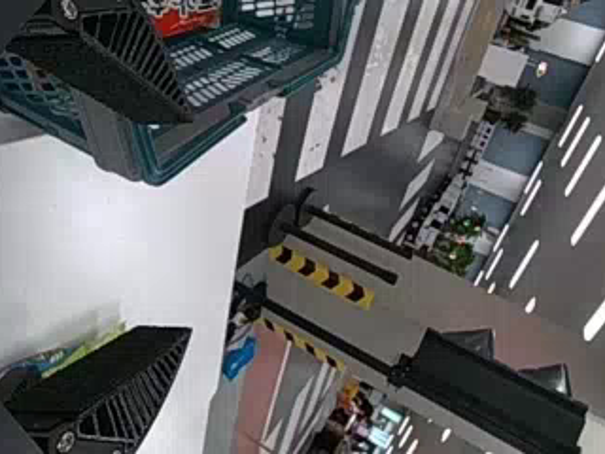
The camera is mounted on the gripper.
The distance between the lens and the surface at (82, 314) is 52.9 centimetres.
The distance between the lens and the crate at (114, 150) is 28.1 centimetres.
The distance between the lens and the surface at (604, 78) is 930.7 centimetres.
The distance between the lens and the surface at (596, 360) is 260.4 centimetres.
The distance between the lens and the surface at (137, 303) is 61.2 centimetres.
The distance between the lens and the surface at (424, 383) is 176.7 centimetres.
